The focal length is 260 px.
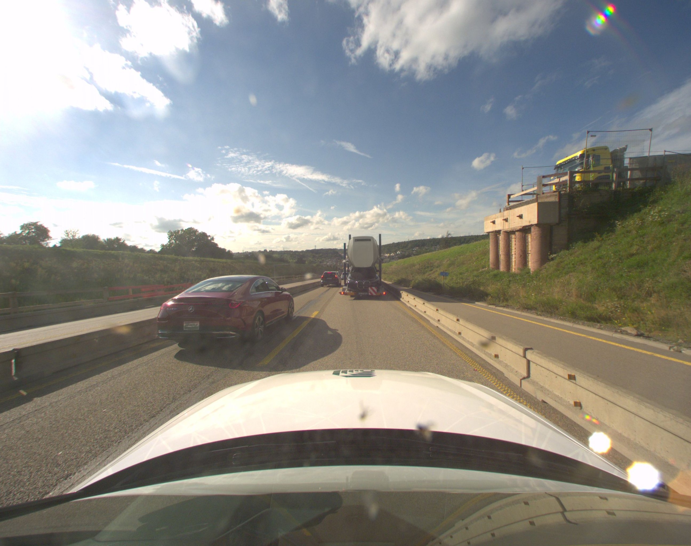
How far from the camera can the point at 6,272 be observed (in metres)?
33.6

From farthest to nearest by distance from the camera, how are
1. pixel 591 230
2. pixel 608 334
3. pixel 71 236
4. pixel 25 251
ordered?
1. pixel 71 236
2. pixel 25 251
3. pixel 591 230
4. pixel 608 334

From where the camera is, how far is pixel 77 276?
1641 inches

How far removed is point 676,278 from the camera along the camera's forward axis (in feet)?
25.4

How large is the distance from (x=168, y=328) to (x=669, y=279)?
12906 mm

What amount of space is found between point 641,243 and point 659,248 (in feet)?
3.61

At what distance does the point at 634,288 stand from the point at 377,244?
10147 millimetres

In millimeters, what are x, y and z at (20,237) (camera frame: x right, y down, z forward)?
(-60243, -6063, 47205)

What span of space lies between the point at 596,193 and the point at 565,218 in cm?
210

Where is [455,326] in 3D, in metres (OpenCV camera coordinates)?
(2.39, 1.23, 5.88)

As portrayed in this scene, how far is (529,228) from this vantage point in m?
16.2

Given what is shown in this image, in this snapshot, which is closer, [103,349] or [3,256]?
[103,349]

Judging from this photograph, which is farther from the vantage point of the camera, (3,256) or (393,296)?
(3,256)

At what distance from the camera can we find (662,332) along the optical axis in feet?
20.1

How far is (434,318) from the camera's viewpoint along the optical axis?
7.38 m

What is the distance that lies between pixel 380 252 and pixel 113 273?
5744 centimetres

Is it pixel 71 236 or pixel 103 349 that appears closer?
pixel 103 349

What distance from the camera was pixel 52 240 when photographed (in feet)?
172

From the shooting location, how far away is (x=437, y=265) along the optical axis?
37.4 m

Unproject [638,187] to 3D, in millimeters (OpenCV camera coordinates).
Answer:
(16144, -4644, 14507)

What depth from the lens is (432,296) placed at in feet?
51.0

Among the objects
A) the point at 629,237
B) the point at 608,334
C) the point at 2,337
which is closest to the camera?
the point at 608,334

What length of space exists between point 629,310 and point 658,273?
3772mm
